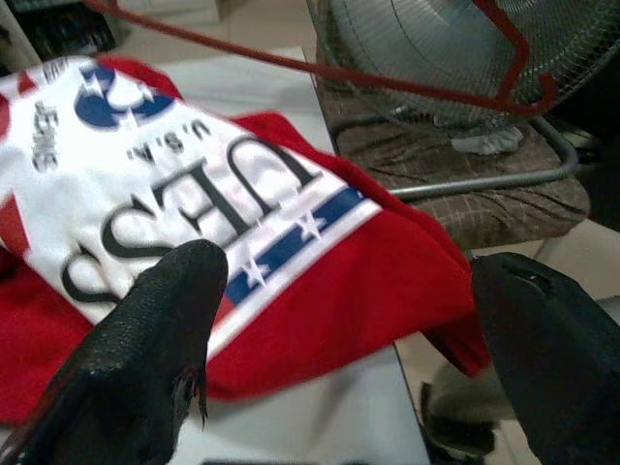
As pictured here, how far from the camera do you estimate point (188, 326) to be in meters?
0.075

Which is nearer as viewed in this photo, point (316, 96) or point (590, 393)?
point (590, 393)

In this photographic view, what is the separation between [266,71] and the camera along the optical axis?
1.187 ft

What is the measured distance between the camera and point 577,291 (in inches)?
2.90

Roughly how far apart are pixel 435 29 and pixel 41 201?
1.674 feet

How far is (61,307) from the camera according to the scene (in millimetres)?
191

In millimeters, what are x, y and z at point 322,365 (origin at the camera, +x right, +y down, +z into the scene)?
(3, 56, 164)

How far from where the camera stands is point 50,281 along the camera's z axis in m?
0.154

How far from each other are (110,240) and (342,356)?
0.347 ft

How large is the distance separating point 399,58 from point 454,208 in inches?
10.46

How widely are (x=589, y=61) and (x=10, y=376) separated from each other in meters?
0.732

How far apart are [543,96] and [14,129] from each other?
0.680m

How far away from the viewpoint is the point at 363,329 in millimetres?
171

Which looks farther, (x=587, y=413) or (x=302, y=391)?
(x=302, y=391)

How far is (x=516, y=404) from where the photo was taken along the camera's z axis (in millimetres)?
79

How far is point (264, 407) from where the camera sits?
0.170m

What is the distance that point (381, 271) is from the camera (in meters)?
0.176

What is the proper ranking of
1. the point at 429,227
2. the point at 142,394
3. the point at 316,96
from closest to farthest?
the point at 142,394, the point at 429,227, the point at 316,96

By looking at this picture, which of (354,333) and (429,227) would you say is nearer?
(354,333)

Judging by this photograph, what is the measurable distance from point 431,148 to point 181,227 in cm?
65.7

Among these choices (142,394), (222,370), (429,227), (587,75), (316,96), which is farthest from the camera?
(587,75)

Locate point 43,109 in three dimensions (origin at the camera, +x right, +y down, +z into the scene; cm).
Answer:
(-12.5, -5.7, 17.9)

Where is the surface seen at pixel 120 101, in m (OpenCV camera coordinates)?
(-0.090, -0.061, 0.181)
